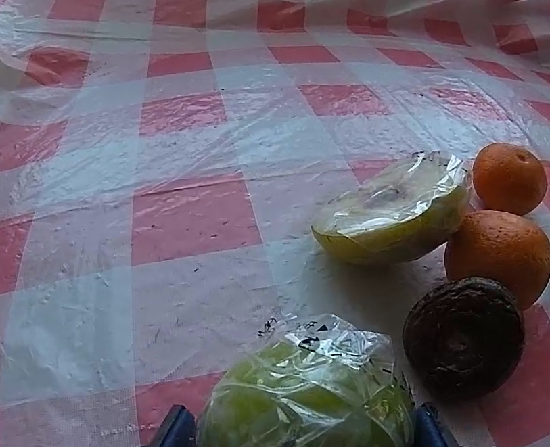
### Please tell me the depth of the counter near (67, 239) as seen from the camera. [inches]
7.1 in

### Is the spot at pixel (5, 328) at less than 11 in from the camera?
yes

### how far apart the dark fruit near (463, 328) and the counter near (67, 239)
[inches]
6.8 in

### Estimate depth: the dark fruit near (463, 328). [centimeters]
11.8 cm

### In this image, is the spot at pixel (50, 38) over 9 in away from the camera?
yes

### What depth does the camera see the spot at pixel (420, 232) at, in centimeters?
13.2 cm

